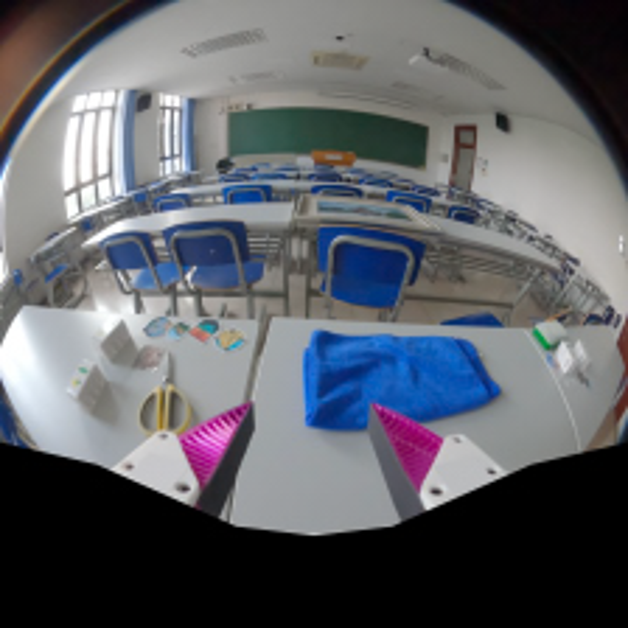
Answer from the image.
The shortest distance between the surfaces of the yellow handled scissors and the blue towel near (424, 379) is 14.1 cm.
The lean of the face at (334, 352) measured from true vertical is 81°.
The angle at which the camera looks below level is 38°.
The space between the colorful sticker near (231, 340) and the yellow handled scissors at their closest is 8.0 cm.
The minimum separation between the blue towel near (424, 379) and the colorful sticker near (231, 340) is 10.6 cm.
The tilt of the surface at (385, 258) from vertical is 11°.
